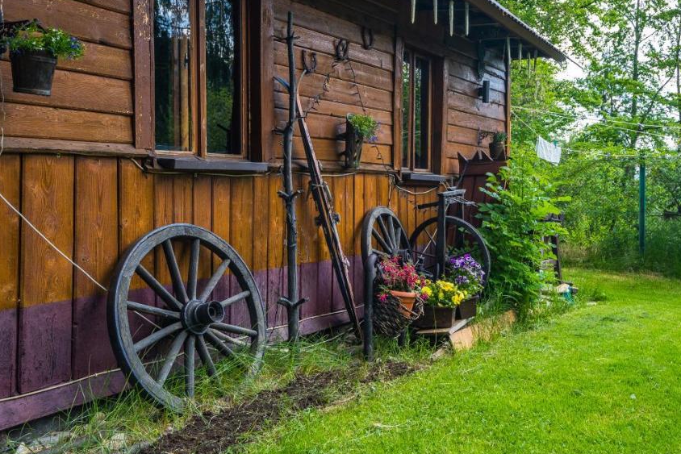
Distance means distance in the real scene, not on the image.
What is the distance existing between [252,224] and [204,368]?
0.95 m

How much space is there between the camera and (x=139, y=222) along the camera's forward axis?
317 cm

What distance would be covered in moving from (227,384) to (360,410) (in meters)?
0.72

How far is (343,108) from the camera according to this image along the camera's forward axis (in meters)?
4.67

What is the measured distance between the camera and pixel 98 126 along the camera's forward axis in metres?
2.95

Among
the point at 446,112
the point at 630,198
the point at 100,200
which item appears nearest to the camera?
the point at 100,200

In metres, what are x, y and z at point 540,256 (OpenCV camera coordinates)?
(1.85, 0.27, 5.45)

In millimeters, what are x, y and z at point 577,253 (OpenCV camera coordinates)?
(3912, 443, 9642)

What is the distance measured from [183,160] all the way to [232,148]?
691mm

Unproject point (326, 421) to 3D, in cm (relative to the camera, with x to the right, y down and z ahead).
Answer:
(-6, 94, 298)

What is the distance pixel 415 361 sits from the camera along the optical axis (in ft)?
13.2

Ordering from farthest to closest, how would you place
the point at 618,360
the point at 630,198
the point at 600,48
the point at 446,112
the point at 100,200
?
the point at 600,48
the point at 630,198
the point at 446,112
the point at 618,360
the point at 100,200

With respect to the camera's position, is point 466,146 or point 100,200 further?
point 466,146

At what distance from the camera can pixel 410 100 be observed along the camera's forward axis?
5.84 m

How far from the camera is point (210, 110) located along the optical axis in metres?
3.72

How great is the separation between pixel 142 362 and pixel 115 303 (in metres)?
0.54

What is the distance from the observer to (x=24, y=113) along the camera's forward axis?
2.66 meters

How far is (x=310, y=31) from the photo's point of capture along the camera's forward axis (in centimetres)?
430

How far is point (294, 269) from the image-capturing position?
12.8ft

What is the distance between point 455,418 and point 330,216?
165 centimetres

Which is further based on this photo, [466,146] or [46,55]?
[466,146]

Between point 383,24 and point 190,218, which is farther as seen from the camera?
point 383,24

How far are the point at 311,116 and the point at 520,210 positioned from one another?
2.25m
